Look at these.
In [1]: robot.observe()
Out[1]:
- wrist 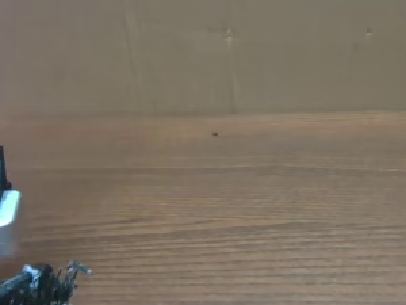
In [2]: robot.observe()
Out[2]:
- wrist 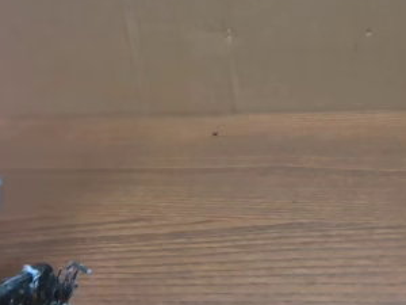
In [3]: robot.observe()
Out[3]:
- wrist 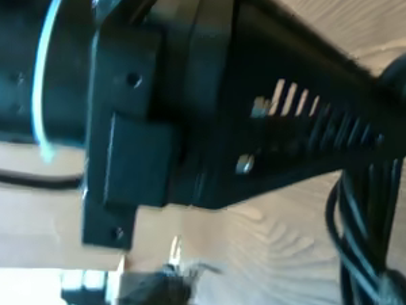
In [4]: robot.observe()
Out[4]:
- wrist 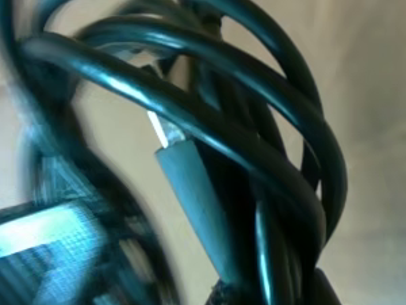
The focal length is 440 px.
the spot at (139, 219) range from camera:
14.1 centimeters
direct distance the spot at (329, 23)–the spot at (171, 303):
24.8 centimeters
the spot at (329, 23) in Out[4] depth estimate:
31.8 centimeters
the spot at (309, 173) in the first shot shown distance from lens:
47.3 centimeters
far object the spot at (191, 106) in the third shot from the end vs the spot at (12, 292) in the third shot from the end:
The spot at (191, 106) in the third shot from the end
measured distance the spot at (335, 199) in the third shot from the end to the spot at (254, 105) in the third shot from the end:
25.4 centimeters
